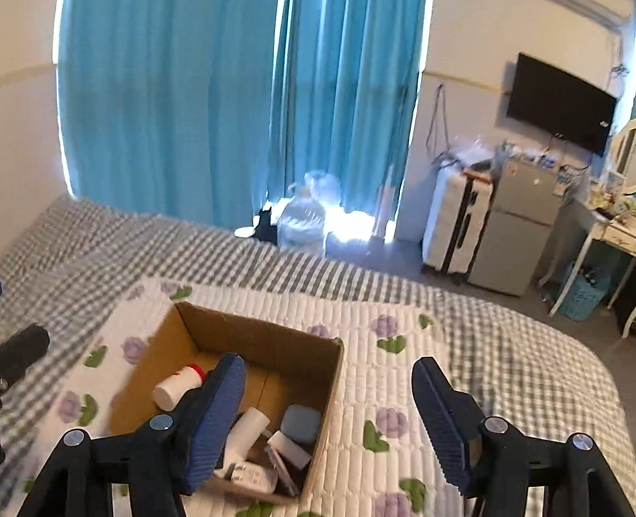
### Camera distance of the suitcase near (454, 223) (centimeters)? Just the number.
162

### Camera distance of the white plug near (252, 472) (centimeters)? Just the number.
28

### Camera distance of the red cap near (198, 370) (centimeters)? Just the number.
39

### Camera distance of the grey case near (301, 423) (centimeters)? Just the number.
36

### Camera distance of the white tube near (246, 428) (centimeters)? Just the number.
34

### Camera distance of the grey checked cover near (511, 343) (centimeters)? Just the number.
46

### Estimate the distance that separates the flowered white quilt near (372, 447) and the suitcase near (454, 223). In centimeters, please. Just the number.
151

